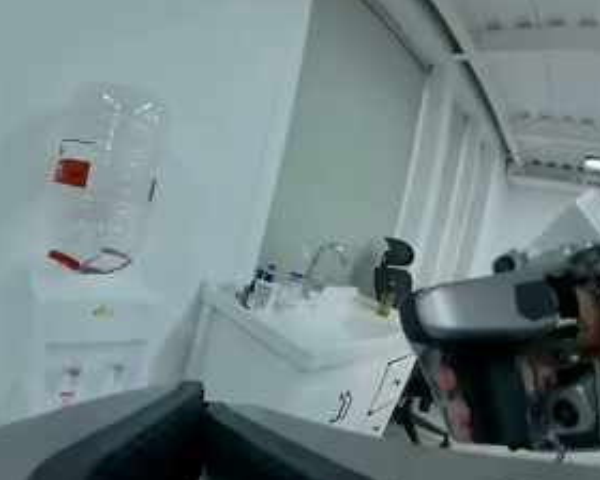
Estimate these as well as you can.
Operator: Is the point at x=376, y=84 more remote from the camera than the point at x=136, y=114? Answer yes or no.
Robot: Yes
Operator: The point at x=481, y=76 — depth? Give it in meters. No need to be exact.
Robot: Roughly 2.7 metres
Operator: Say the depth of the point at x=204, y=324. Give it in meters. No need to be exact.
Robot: Roughly 1.1 metres
